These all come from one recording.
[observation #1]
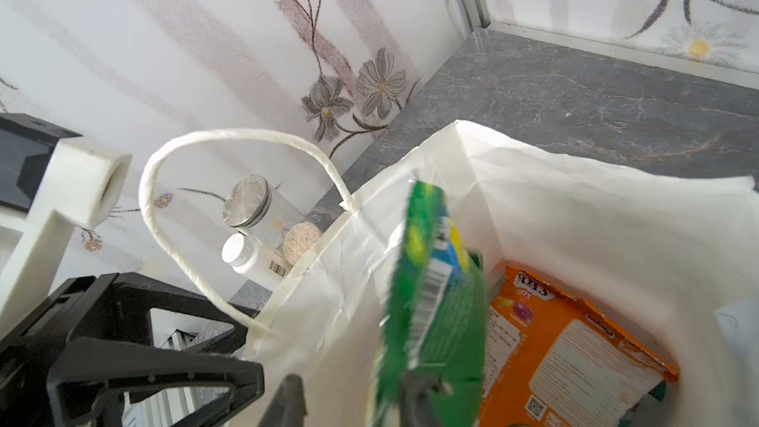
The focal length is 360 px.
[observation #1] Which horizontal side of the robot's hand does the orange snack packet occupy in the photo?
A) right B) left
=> A)
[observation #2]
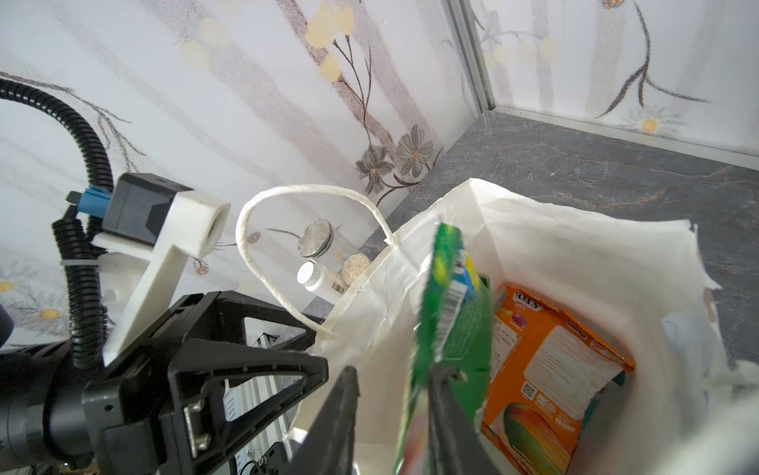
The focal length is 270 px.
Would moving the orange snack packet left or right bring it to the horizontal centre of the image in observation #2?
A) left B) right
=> A)
